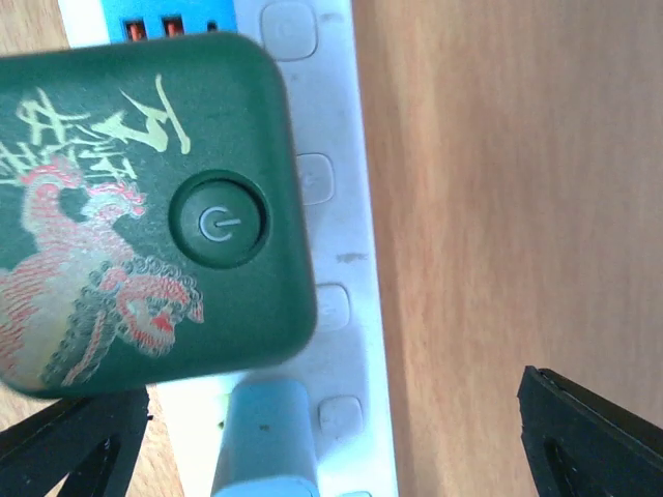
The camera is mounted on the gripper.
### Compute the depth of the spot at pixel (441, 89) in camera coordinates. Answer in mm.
148 mm from the camera.

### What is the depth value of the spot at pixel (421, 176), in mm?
Somewhere near 155 mm.

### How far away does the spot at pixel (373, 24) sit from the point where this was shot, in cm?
Roughly 14.0 cm from the viewpoint.

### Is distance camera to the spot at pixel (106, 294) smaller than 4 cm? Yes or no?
No.

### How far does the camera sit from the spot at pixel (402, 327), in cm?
Close to 17.0 cm.

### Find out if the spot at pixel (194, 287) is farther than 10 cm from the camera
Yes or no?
No.

